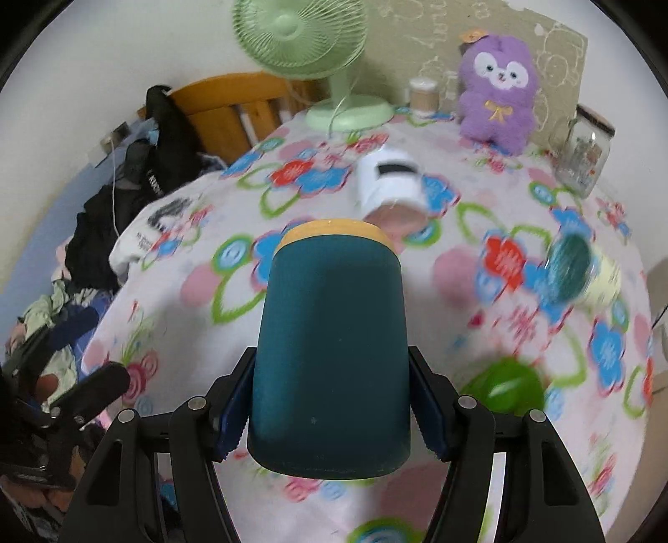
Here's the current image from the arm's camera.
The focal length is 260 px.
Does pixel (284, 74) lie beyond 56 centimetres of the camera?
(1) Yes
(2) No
2

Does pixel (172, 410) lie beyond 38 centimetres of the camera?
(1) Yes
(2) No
2

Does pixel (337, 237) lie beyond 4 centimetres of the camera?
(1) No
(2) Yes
2

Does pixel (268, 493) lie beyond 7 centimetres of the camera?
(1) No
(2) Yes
2

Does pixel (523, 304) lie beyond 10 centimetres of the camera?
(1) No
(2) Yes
2

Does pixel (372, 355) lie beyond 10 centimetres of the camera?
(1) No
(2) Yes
1

